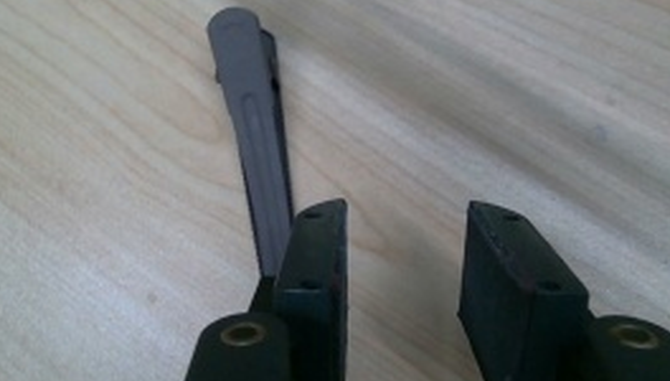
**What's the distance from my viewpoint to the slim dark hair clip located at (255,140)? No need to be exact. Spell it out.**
Thirteen centimetres.

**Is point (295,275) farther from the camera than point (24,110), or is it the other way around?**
Point (24,110).

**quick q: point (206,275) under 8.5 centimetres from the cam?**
No.

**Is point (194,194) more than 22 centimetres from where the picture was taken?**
No.

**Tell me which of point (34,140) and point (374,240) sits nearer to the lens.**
Point (374,240).

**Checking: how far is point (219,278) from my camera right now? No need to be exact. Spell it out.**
Thirteen centimetres.

